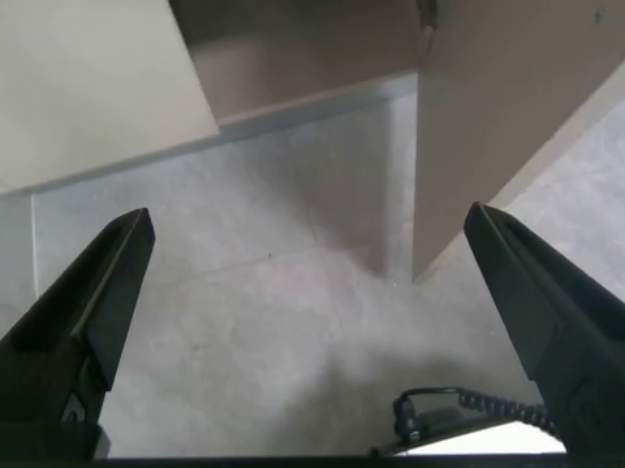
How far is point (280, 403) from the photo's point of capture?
728 mm

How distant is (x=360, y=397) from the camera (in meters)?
0.733

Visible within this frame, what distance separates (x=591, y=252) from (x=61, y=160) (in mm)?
964

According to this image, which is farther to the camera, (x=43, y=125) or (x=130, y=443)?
(x=130, y=443)

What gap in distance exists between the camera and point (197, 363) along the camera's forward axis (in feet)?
2.444

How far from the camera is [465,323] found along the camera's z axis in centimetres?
77.2

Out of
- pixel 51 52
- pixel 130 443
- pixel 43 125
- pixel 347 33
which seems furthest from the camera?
pixel 347 33

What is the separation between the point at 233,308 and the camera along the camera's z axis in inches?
30.59

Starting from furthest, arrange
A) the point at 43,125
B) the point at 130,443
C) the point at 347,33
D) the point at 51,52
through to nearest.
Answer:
the point at 347,33 → the point at 130,443 → the point at 43,125 → the point at 51,52

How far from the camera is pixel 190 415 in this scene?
2.353 ft

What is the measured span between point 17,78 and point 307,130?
0.532 meters

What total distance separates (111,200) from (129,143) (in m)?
0.188

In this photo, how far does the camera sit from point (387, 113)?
906 millimetres

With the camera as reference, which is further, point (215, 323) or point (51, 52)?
point (215, 323)

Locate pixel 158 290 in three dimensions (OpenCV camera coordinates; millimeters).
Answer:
(-297, 108, 782)

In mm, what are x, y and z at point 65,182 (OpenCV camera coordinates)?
(-519, -108, 842)

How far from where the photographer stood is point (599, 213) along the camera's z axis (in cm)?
83.3

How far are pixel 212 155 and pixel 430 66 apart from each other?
1.473 ft

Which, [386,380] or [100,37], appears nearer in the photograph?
[100,37]

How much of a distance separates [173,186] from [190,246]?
5.39 inches

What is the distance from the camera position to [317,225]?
2.719ft

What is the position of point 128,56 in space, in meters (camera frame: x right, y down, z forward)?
(-0.243, -0.233, 0.534)

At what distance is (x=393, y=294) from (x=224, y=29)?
0.592m
